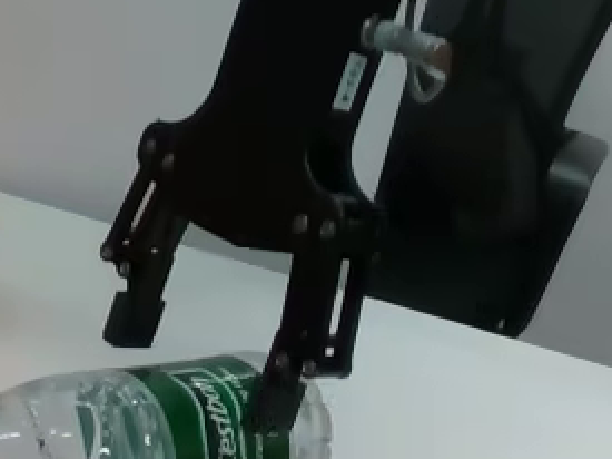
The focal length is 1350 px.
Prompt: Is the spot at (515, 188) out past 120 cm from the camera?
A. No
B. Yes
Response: B

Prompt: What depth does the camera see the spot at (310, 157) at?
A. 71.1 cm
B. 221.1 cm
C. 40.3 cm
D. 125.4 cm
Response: C

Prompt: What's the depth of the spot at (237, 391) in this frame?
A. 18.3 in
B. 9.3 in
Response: A

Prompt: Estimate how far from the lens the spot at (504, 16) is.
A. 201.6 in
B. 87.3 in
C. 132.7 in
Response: B

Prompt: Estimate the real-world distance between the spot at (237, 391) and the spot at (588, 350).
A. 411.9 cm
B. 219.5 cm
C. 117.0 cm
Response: B

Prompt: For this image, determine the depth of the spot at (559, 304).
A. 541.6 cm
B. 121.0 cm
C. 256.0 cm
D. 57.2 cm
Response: C

